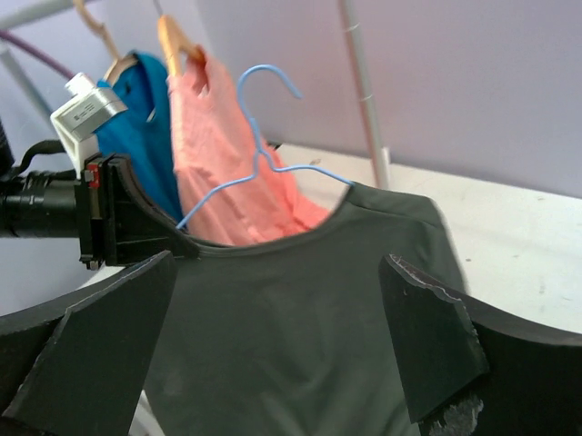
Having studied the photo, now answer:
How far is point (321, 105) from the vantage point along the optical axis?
89.4 centimetres

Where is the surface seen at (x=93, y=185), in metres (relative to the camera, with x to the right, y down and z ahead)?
(-0.167, -0.032, 0.297)

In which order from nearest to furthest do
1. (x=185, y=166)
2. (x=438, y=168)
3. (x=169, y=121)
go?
(x=185, y=166) < (x=169, y=121) < (x=438, y=168)

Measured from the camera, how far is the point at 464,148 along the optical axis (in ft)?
2.399

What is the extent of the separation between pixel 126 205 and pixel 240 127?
18.31 inches

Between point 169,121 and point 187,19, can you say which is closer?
point 169,121

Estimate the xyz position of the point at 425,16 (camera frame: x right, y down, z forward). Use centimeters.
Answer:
(23.3, -36.0, 61.4)

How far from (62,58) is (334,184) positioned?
0.628 metres

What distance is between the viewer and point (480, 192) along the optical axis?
718 mm

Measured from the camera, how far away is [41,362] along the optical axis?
0.233 ft

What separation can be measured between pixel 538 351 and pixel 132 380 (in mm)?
111

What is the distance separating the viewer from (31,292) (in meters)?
0.768

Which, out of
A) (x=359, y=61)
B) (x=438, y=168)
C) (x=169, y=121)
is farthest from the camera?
(x=438, y=168)

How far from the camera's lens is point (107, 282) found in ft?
0.358

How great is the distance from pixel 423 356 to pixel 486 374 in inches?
1.34

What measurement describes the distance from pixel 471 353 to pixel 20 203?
0.349 meters

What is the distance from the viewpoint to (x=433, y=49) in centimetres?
64.1

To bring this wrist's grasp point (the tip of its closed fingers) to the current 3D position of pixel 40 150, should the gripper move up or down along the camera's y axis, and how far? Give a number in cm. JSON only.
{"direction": "up", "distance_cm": 8.0}

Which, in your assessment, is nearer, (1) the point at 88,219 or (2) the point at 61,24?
(1) the point at 88,219

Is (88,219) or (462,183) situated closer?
(88,219)

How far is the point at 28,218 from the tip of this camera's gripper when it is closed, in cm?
26.5

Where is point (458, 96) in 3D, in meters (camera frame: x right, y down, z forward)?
(0.317, -0.240, 0.669)

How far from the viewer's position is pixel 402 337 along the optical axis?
0.123m

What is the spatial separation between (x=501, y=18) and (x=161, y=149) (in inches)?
23.21

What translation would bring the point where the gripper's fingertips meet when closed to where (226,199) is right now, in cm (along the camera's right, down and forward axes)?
(-8.6, -5.1, 35.9)

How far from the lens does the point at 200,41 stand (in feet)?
3.070

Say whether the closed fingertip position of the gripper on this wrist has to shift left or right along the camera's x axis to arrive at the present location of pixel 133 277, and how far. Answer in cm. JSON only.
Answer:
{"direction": "left", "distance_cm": 4.4}
